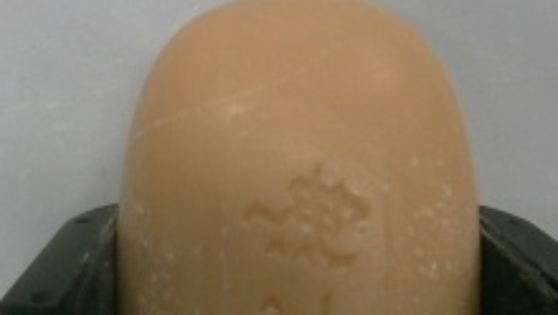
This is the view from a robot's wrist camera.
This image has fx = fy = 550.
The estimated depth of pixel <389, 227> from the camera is 0.068 metres.
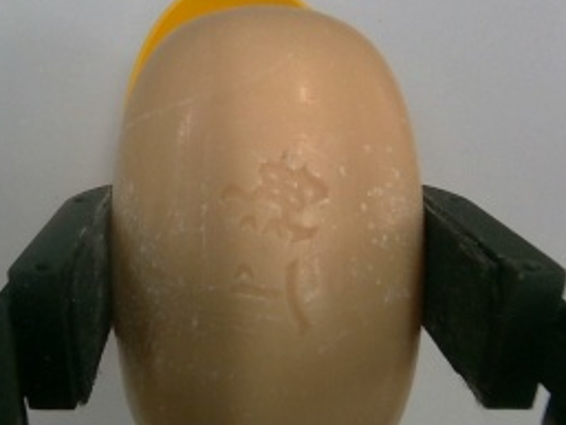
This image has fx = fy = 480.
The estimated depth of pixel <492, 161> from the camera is 0.208 metres.
